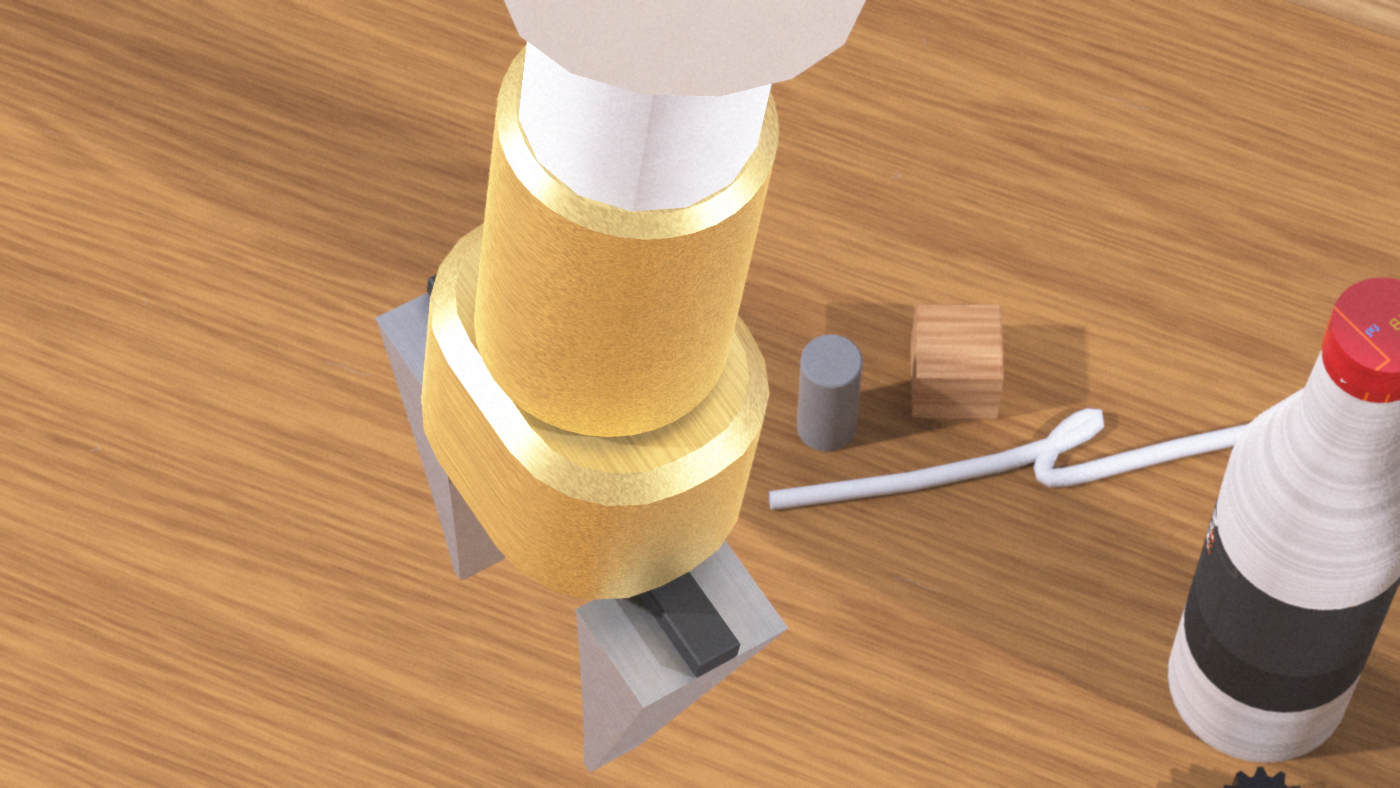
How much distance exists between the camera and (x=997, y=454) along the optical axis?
1.149 m

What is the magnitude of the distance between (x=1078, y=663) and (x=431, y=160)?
29.8 cm

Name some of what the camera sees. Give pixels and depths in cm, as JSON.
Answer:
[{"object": "cylinder", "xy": [829, 392], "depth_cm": 111.8}]

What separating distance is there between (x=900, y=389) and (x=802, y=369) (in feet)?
0.197

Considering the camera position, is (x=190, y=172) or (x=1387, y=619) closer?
(x=1387, y=619)

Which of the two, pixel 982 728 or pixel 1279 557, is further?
pixel 982 728

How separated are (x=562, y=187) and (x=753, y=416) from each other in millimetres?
84

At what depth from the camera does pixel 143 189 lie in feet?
3.956

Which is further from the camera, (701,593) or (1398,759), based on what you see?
(1398,759)

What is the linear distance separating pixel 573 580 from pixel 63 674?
518 mm

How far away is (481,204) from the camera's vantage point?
1203 mm

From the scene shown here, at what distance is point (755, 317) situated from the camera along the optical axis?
3.875ft

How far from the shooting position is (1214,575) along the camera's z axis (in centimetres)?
102.6

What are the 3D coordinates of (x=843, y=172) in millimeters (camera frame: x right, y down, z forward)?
(52, -80, 1211)

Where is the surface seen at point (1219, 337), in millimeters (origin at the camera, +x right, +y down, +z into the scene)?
(182, -20, 1178)

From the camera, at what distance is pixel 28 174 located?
47.58 inches

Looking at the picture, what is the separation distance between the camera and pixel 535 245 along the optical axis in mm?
561

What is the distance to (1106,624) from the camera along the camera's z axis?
1.123 m
